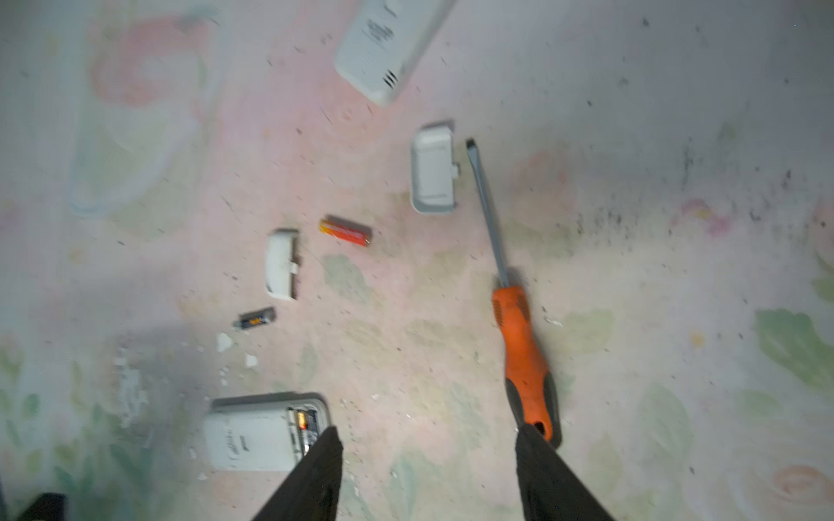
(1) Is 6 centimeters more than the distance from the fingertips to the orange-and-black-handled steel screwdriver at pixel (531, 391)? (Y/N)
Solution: N
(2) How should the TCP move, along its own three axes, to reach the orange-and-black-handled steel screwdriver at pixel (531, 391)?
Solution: right: 6.8 centimeters; down: 5.5 centimeters; forward: 6.9 centimeters
